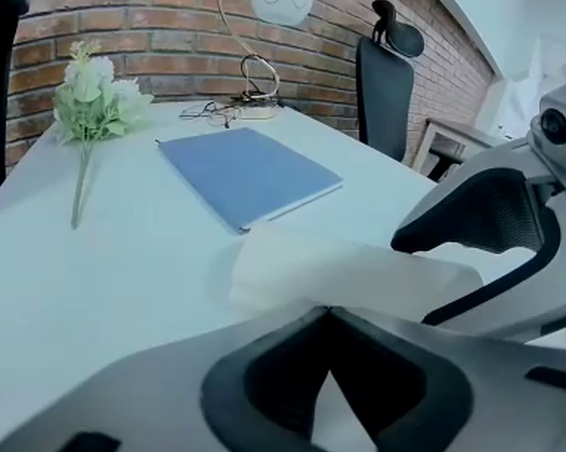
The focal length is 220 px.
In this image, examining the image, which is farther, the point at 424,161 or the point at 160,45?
the point at 424,161

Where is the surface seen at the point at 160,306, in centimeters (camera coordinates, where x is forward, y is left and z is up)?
(13.1, 7.5, -4.9)

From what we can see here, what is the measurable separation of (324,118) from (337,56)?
10.17 inches

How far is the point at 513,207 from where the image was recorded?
87 millimetres

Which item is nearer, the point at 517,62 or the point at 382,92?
the point at 382,92

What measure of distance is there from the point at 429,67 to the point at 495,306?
1.535m

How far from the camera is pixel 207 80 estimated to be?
0.567 m

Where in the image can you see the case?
[327,265]

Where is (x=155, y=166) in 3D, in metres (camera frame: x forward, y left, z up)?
(0.255, 0.156, 0.068)

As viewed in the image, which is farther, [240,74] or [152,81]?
[240,74]

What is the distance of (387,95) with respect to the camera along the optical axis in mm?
670

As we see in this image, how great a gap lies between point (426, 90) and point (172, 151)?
151.4 cm

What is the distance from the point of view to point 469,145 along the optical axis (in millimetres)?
1059

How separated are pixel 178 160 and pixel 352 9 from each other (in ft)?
2.854

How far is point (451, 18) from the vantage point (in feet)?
2.466

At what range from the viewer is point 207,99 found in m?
0.601

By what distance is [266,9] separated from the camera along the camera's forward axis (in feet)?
1.082

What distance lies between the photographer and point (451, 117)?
1.444 meters
